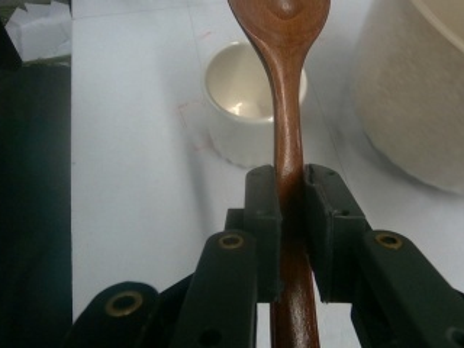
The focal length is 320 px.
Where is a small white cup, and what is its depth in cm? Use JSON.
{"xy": [238, 89], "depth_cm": 22.8}
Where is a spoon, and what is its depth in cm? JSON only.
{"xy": [282, 23], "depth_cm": 10.2}
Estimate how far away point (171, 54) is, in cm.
27.9
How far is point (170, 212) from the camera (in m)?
0.22
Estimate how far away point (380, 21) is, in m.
0.18
